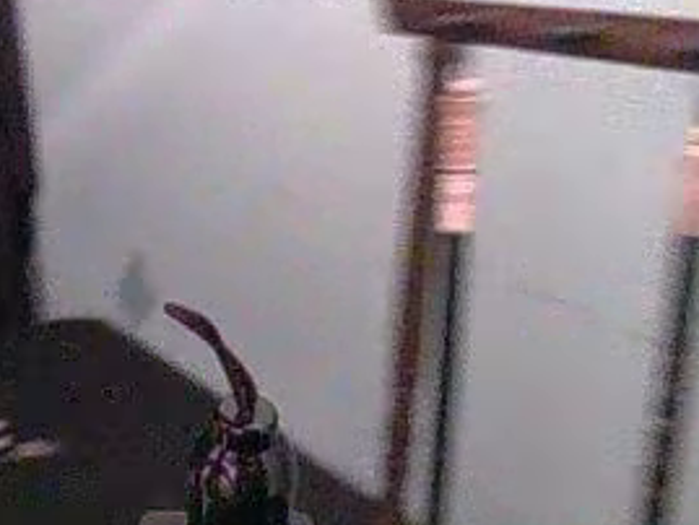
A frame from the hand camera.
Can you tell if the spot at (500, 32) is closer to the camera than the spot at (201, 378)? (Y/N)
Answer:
Y.
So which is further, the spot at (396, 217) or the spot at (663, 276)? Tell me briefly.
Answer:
The spot at (396, 217), by depth.
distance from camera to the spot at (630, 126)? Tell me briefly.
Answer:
487 millimetres.
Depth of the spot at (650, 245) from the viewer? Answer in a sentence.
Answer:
The spot at (650, 245) sits about 494 millimetres away.
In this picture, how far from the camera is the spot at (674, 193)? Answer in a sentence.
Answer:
It's 479 millimetres away.
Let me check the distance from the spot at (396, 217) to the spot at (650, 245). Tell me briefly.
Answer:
roughly 165 millimetres
